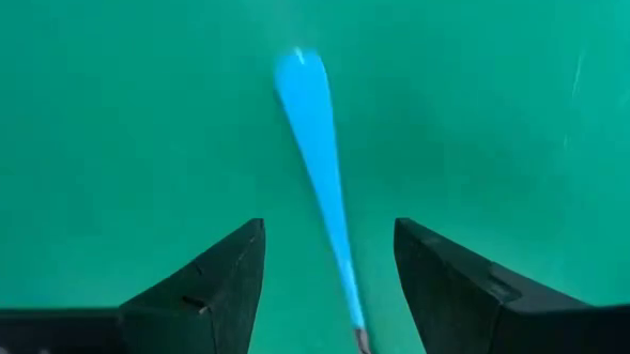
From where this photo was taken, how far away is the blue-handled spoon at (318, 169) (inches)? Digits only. 5.6
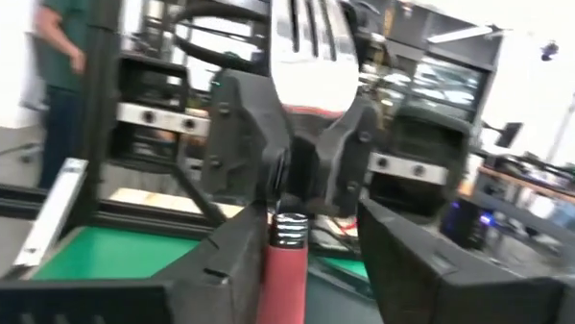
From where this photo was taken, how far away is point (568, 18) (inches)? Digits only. 130.5
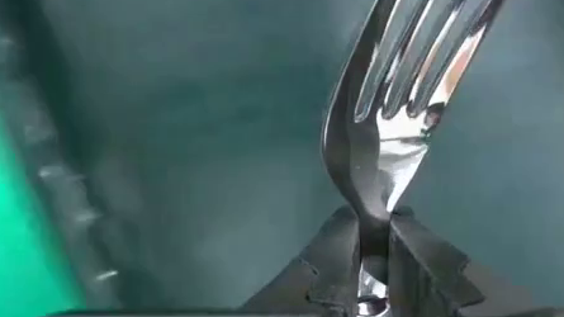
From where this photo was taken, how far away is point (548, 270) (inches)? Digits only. 8.0
